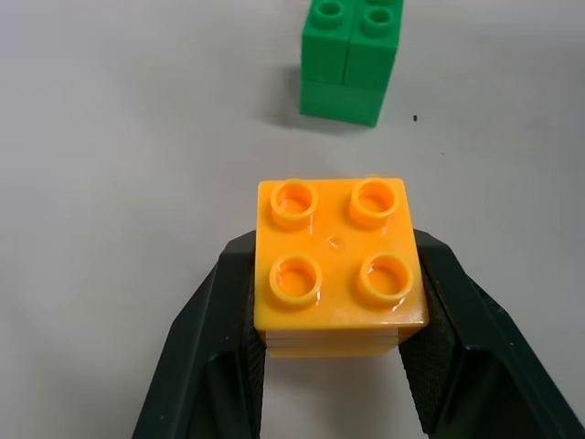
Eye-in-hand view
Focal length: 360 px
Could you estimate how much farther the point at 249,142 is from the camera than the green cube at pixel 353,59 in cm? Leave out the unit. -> 2.3
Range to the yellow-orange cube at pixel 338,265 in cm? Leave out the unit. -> 7.3
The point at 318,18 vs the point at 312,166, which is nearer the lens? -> point at 318,18
